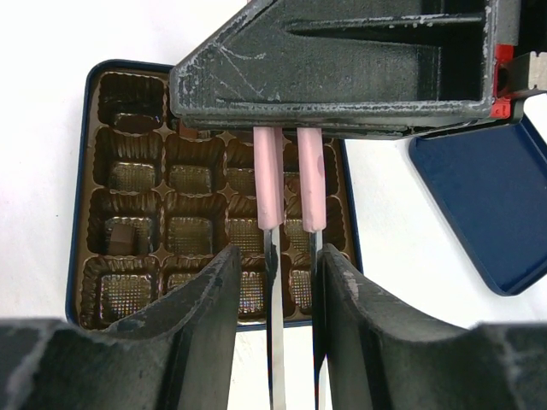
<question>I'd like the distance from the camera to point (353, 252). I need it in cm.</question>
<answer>26</answer>
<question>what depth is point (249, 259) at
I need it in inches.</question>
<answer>11</answer>
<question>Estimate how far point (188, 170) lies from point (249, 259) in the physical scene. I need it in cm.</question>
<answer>9</answer>
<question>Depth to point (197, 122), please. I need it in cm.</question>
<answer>10</answer>
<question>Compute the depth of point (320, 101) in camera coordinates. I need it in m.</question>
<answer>0.10</answer>
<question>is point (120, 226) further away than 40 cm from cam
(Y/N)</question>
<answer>N</answer>
